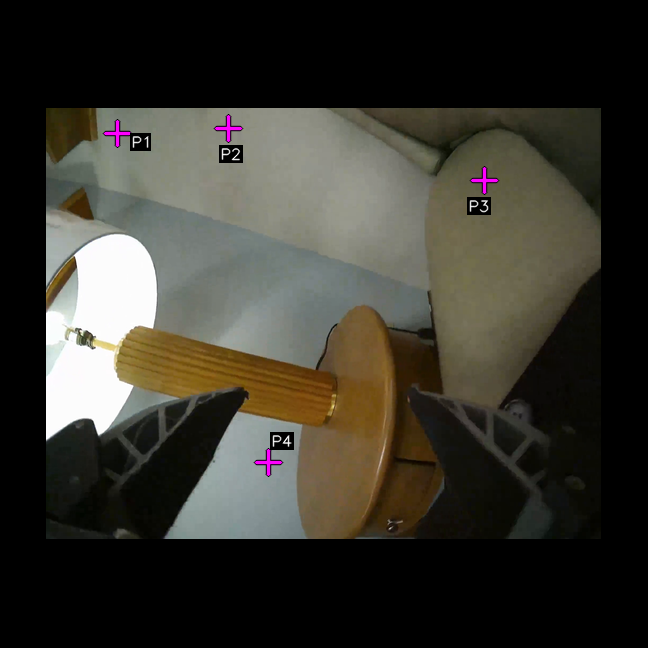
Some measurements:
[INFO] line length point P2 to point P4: 1.144 metres
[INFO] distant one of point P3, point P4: point P4
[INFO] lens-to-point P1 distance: 0.833 metres
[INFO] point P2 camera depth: 0.830 metres
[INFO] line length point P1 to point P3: 1.336 metres
